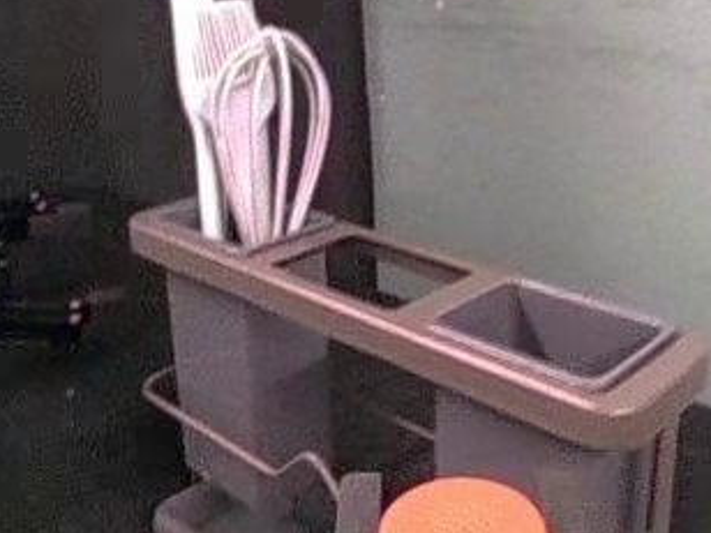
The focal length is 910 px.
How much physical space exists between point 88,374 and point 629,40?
542 millimetres

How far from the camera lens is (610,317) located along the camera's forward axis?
291mm

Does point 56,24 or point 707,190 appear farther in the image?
point 56,24

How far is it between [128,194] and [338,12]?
1.006 ft

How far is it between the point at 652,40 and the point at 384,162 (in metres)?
0.370

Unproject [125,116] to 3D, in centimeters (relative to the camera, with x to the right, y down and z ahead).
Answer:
(-24.6, -16.2, 97.5)

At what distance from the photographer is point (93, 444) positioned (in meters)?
0.523

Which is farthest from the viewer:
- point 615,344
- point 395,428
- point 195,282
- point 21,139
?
point 21,139

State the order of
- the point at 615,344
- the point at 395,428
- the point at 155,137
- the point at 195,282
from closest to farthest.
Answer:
1. the point at 615,344
2. the point at 195,282
3. the point at 395,428
4. the point at 155,137

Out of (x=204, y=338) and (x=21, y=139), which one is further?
(x=21, y=139)

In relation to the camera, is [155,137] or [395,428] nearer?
[395,428]

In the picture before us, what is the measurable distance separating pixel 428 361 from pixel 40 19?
0.750m

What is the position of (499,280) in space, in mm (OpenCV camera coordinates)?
(50, 4, 317)

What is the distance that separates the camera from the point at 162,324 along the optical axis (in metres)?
0.666

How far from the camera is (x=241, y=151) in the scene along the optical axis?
1.231 ft

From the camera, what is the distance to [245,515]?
44.1 centimetres

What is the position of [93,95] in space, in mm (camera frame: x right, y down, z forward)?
(-273, -180, 948)

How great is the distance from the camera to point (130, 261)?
0.768 m

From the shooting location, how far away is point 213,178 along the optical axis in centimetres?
39.2

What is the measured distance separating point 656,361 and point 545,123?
26.09 inches

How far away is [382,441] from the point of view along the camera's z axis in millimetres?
536

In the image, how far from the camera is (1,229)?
504 mm

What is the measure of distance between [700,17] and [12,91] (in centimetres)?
65.7
